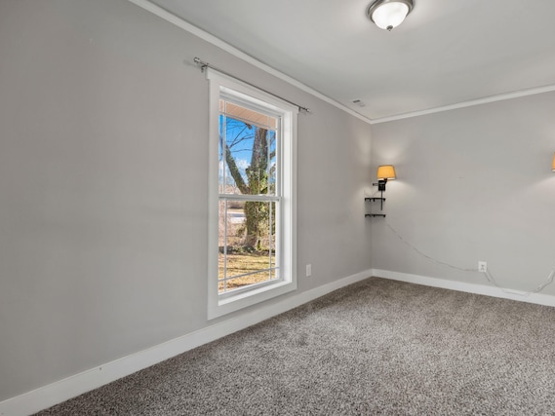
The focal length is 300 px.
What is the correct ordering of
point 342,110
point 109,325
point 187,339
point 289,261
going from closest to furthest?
point 109,325 < point 187,339 < point 289,261 < point 342,110

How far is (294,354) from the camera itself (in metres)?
2.10

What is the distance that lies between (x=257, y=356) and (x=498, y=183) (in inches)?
130

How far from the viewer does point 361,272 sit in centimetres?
417

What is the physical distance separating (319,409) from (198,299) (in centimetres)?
113

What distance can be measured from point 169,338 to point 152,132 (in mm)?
1399

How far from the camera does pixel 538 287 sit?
3154 millimetres

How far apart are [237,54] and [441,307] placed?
3.12 m

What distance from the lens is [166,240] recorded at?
2.05 meters

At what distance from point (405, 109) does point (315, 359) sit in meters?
3.34

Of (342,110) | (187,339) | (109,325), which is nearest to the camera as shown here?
(109,325)

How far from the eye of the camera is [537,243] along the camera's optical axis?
10.4ft

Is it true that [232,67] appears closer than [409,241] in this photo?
Yes

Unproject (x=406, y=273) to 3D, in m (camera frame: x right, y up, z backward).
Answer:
(1.78, -0.90, -4.08)

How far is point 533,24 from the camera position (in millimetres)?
2077

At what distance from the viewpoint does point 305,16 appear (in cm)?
206

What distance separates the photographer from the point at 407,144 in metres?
4.08

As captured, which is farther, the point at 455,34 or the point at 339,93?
the point at 339,93

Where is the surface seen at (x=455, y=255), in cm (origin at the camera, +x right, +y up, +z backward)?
(224, -60, -370)

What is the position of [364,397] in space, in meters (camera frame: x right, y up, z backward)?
(0.48, -1.04, -1.62)

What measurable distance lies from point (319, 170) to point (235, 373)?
2269mm

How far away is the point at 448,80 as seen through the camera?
119 inches
